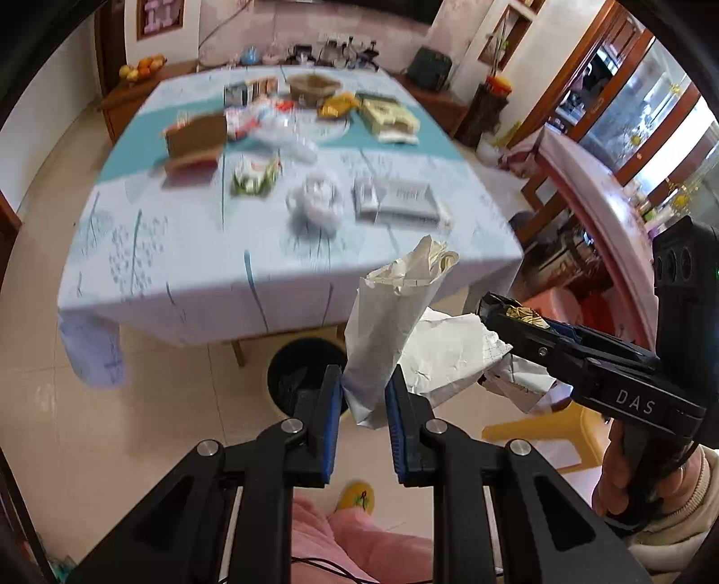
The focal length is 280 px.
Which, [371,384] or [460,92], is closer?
[371,384]

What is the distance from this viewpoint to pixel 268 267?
10.56 inches

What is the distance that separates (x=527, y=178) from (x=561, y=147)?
154.0 centimetres

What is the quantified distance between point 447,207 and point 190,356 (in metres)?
0.860

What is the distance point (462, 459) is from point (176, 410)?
93.5 centimetres

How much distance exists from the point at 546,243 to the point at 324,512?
1.566 m

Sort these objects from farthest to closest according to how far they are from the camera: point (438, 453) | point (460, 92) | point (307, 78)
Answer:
point (460, 92) → point (307, 78) → point (438, 453)

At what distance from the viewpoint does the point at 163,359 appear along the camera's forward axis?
75.4cm

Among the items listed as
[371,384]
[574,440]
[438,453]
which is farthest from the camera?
[574,440]

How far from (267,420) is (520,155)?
1.352 m

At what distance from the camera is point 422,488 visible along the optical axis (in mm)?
787

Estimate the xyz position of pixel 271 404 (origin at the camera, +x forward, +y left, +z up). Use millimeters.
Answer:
(584, 198, -227)

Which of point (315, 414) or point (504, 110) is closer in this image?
point (315, 414)

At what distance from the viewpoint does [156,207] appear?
10.26 inches

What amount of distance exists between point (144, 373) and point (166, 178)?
29.62 inches

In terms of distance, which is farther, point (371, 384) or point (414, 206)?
point (414, 206)

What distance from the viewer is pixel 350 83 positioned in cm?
52.4

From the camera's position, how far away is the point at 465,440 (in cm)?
7.0

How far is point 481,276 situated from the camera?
402mm

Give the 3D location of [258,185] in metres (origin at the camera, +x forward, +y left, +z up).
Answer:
(0.302, 0.122, 0.146)

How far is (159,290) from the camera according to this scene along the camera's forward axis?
0.228 m

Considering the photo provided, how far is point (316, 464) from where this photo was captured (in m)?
0.069

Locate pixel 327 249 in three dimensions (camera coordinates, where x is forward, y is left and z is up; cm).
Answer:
(29.4, 3.3, 5.9)
